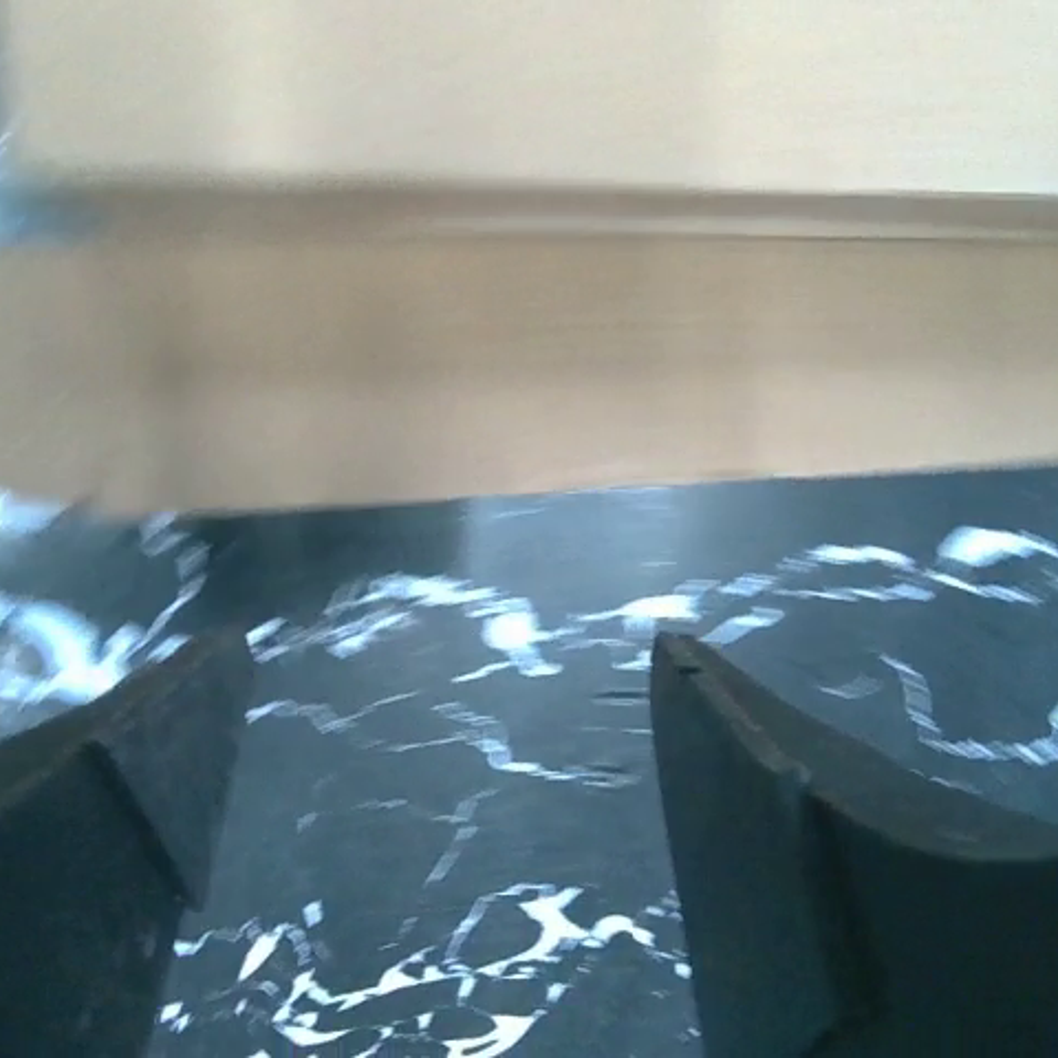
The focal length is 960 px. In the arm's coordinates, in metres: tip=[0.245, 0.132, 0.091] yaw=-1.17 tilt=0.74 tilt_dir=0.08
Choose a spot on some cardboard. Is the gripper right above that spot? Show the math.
Cardboard: pixel (494, 254)
Spot straight below the gripper: (364, 558)
Offset right in the picture ~ 0.030 m
Offset up in the picture ~ 0.069 m
Picture right, in the arm's axes = (cos(yaw), sin(yaw)) = (cos(-1.17), sin(-1.17)) = (0.390, -0.921)
Picture up, in the arm's axes = (-sin(yaw), cos(yaw)) = (0.921, 0.390)
Move = offset right * picture right + offset up * picture up = 0.030 * (0.390, -0.921) + 0.069 * (0.921, 0.390) = (0.075, -0.001) m
New position = tip + move = (0.245, 0.132) + (0.075, -0.001) = (0.320, 0.131) m
Distance to move = sqrt(0.075**2 + (-0.001)**2) = 0.075 m
Lined up (within 0.02 m)? 0.075 >= 0.02, so no
